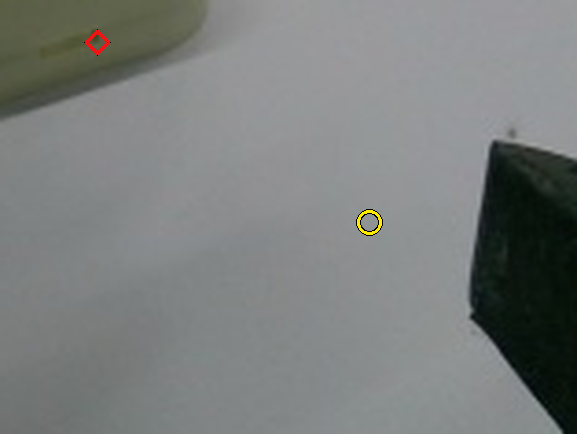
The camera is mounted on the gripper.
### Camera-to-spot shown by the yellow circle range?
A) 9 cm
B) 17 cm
B

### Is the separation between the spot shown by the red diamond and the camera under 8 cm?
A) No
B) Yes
A

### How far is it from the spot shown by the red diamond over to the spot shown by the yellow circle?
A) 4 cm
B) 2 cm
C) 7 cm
C

